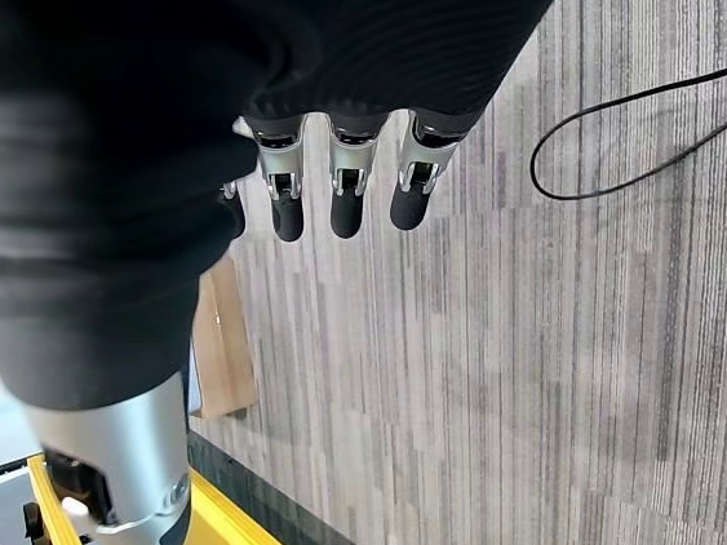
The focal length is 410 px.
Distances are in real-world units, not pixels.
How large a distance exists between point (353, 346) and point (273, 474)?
548mm

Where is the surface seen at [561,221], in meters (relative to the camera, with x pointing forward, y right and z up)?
(0.567, 0.258, 0.066)

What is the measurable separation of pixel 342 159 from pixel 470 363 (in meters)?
0.585

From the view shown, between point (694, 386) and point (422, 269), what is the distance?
1.225ft

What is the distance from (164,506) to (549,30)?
2.076 ft

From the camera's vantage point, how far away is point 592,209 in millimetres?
544

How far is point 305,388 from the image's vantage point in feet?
3.142

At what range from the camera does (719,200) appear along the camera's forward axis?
1.529 ft

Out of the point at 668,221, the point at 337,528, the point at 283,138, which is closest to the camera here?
the point at 283,138

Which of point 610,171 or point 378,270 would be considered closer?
point 610,171

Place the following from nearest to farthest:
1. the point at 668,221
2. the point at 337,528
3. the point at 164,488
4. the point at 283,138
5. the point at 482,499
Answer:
the point at 164,488, the point at 283,138, the point at 668,221, the point at 482,499, the point at 337,528

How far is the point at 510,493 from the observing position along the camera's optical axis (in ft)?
2.181

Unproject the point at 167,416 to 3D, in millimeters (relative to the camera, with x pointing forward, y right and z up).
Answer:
(65, -33, -24)

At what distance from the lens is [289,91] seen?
7.4 centimetres

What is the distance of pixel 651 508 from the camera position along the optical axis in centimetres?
54.5

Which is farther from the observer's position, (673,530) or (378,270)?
(378,270)

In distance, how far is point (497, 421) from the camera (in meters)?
0.662

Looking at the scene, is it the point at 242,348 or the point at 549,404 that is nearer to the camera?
the point at 549,404

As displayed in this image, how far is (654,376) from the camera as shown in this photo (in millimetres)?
528

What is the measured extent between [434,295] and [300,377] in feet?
1.425

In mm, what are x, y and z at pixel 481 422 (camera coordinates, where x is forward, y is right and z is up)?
(680, 191, -247)

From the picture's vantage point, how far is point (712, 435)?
0.496 metres

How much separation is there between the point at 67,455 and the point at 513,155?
24.08 inches
